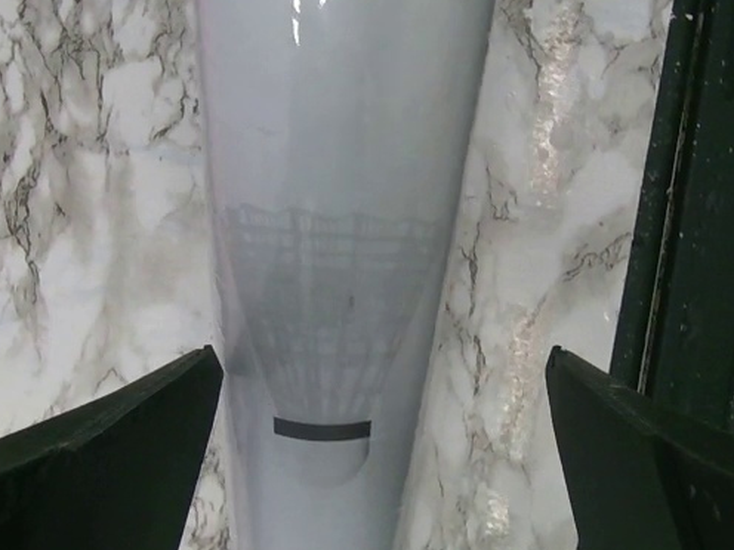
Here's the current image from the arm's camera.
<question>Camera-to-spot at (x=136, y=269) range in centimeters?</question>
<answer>29.7 centimeters</answer>
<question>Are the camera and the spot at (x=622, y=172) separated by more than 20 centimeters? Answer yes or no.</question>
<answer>Yes</answer>
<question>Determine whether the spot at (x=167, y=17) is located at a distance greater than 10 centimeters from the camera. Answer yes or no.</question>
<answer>Yes</answer>
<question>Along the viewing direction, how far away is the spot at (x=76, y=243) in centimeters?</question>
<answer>29.8 centimeters</answer>
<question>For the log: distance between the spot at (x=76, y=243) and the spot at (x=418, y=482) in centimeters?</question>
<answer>21.1 centimeters</answer>
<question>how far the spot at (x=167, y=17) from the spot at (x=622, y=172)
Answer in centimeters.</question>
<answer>24.0 centimeters</answer>
